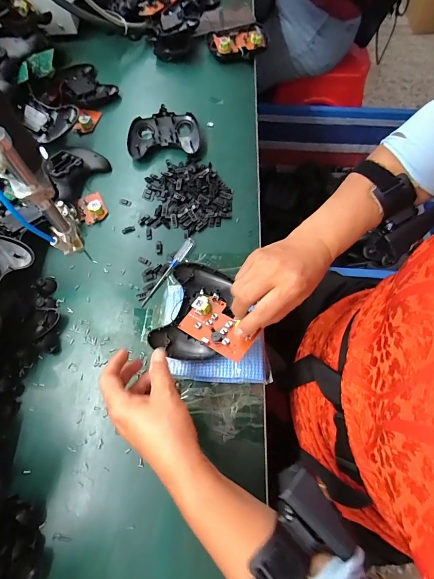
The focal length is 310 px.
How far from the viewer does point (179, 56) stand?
2.076 ft

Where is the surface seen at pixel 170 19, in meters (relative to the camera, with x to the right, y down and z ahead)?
(-0.095, -0.552, 0.645)

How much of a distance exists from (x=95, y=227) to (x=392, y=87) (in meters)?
2.00

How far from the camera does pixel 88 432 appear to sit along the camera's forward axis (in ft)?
1.22

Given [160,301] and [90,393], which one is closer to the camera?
[90,393]

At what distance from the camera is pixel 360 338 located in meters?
0.32

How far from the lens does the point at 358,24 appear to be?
924mm

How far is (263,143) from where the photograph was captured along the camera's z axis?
1201mm

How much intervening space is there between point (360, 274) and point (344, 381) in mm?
559

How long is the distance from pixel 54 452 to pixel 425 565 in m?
0.36

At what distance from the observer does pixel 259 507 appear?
10.60 inches

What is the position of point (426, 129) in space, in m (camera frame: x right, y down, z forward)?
(0.219, -0.167, 0.329)

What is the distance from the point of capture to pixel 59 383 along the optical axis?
394 millimetres

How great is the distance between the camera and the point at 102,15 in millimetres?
595

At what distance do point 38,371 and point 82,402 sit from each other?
0.249ft

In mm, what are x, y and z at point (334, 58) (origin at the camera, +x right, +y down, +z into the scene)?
(371, -729, 993)

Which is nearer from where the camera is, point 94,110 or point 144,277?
point 144,277

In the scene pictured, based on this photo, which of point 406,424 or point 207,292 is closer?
point 406,424

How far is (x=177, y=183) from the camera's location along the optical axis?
1.641ft

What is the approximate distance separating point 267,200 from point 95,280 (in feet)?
2.76

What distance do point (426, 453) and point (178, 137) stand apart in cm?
54.8

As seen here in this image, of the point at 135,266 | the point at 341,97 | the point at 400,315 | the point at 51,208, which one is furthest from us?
the point at 341,97

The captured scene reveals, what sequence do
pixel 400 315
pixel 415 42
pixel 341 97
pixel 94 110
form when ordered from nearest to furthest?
pixel 400 315, pixel 94 110, pixel 341 97, pixel 415 42
